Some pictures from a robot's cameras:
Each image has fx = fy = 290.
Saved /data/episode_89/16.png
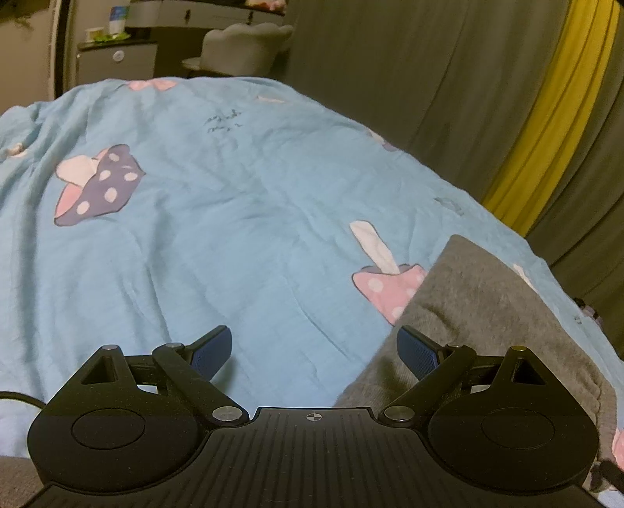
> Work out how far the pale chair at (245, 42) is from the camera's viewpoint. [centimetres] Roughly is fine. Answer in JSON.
{"result_cm": 97}
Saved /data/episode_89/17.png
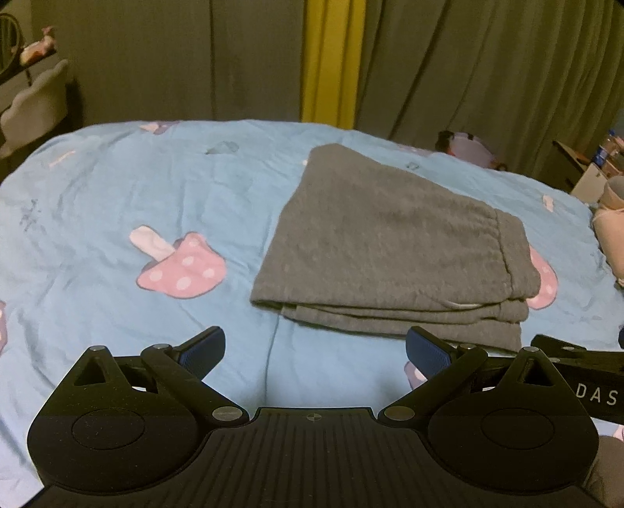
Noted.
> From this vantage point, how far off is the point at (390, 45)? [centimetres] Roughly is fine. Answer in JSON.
{"result_cm": 83}
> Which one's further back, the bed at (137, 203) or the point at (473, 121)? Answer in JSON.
{"result": "point at (473, 121)"}
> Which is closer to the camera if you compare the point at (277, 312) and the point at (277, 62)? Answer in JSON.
{"result": "point at (277, 312)"}
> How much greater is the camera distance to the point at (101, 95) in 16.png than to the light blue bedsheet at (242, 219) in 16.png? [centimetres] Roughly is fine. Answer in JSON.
{"result_cm": 5}
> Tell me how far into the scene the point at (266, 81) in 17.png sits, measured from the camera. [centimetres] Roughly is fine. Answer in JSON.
{"result_cm": 96}
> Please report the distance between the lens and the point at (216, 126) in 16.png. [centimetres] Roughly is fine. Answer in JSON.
{"result_cm": 36}
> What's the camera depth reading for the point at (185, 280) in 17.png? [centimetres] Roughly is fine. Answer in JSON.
{"result_cm": 31}
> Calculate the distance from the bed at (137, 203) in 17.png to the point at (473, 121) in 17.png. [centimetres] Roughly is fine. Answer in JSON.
{"result_cm": 127}
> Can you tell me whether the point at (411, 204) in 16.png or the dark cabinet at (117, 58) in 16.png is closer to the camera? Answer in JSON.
{"result": "point at (411, 204) in 16.png"}
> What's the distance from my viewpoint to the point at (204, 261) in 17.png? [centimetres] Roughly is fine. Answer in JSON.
{"result_cm": 33}
